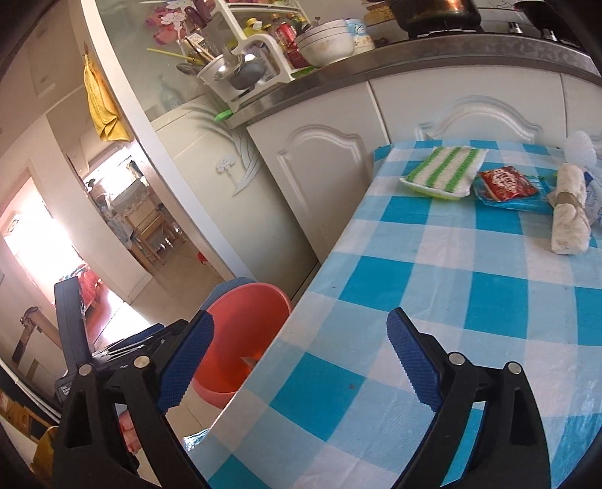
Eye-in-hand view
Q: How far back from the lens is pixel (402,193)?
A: 28.3 centimetres.
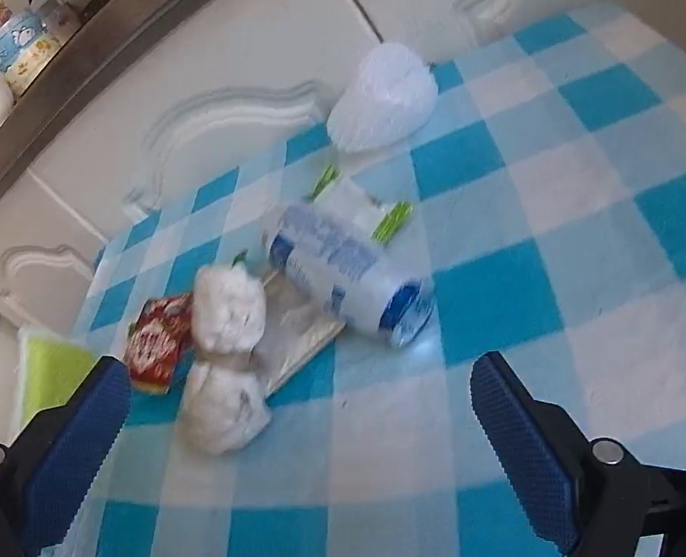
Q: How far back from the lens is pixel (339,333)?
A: 24.3 centimetres.
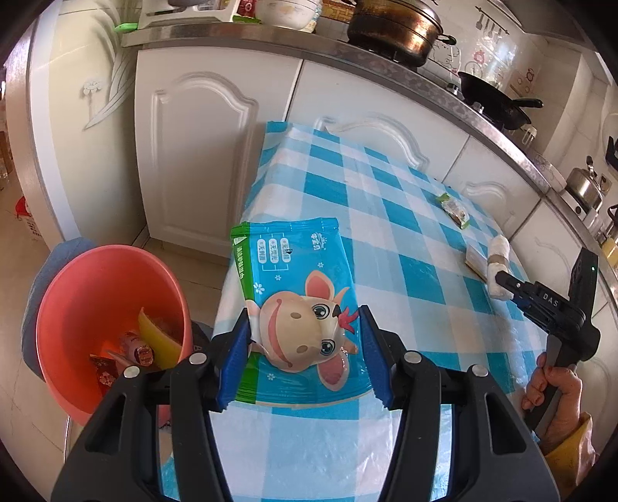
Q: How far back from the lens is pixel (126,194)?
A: 60.9 centimetres.
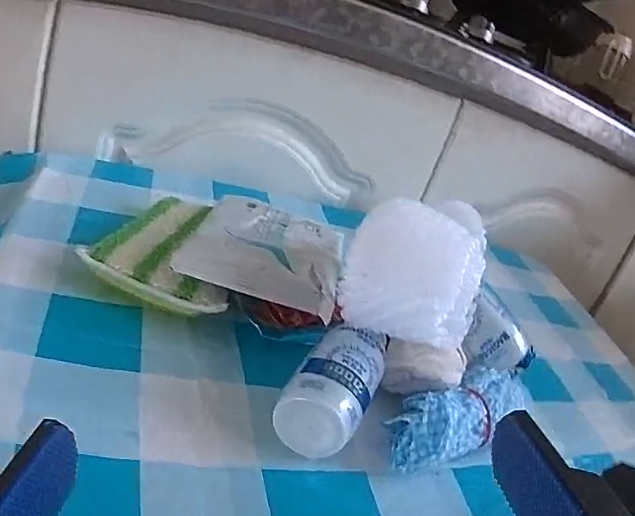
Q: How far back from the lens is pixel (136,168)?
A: 45.3 centimetres.
